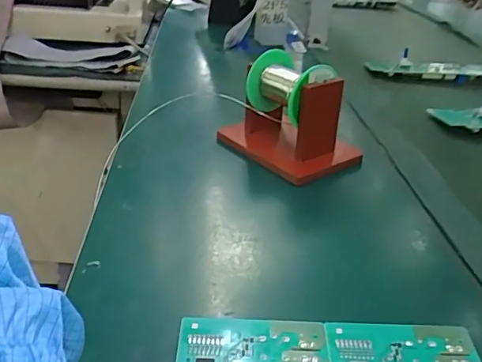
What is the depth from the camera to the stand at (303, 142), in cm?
52.5
